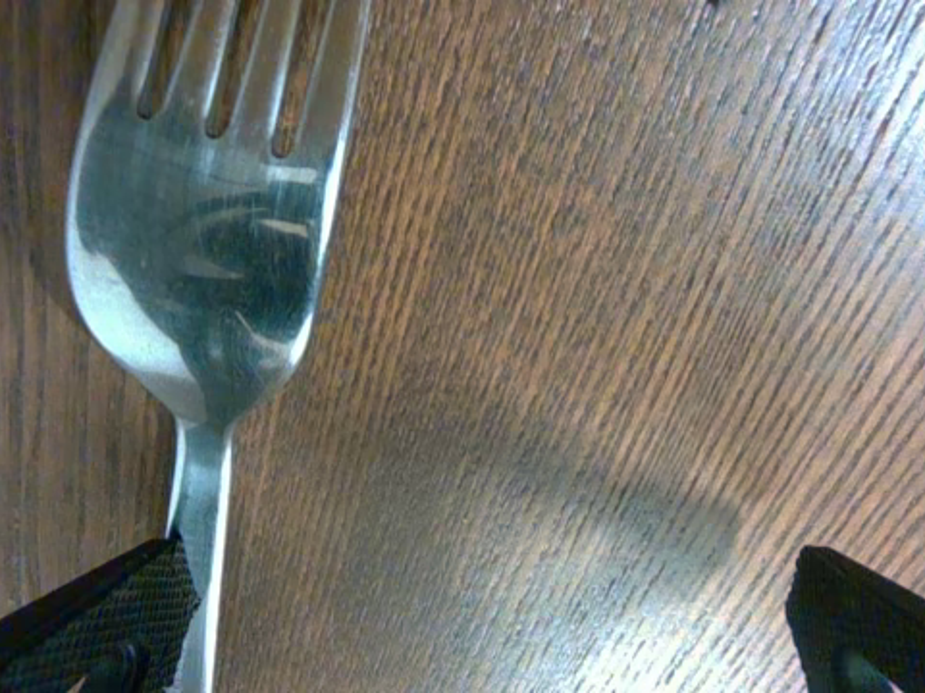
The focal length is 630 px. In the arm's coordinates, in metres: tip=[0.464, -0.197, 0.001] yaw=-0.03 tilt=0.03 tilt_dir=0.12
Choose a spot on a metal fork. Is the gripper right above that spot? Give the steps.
Metal fork: at (197, 210)
Spot straight below the gripper: (483, 533)
Gap right in the image ≈ -0.037 m
Gap up in the image ≈ 0.054 m
Image right, in the arm's axes = (cos(yaw), sin(yaw)) = (cos(-0.03), sin(-0.03)) = (1.000, -0.030)
Image up, in the arm's axes = (-sin(yaw), cos(yaw)) = (0.030, 1.000)
Move = gap right * image right + gap up * image up = -0.037 * (1.000, -0.030) + 0.054 * (0.030, 1.000) = (-0.035, 0.055) m
Goal = tip + move = (0.464, -0.197) + (-0.035, 0.055) = (0.429, -0.142) m
Length of the move = sqrt((-0.035)^2 + 0.055^2) = 0.065 m
Lined up (within 0.02 m)? 0.065 >= 0.02, so no
